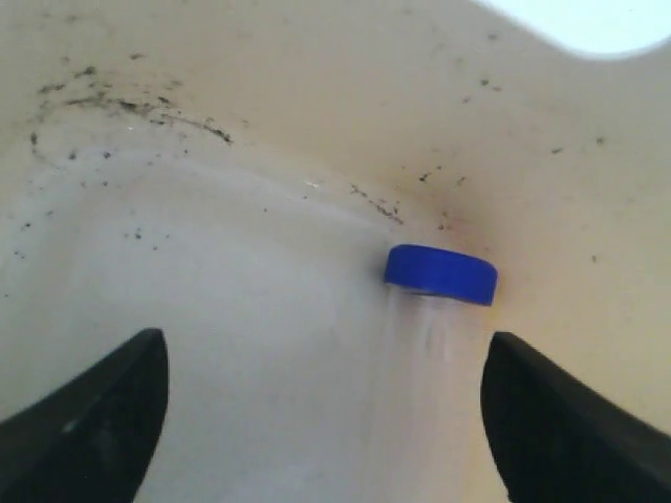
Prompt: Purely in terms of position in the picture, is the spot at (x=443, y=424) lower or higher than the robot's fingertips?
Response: lower

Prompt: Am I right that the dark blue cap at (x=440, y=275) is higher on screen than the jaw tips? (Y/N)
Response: Y

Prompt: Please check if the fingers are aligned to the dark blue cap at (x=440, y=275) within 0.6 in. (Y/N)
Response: N

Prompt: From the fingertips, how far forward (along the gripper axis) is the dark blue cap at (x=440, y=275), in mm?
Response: 38 mm

